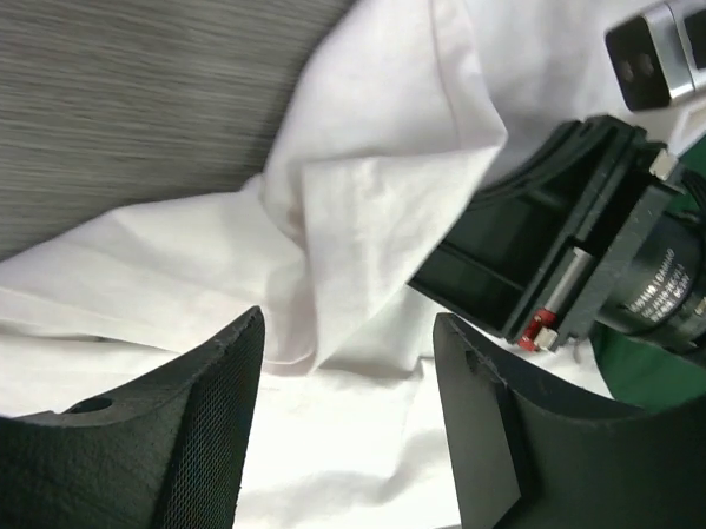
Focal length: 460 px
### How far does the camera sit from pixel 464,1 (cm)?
21.7 cm.

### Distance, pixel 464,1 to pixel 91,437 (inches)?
9.2 in.

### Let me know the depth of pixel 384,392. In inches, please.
10.2 in.

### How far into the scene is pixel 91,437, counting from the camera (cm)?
5.1 cm.

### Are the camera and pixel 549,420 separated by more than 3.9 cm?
Yes.

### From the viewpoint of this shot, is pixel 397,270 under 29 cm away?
Yes.

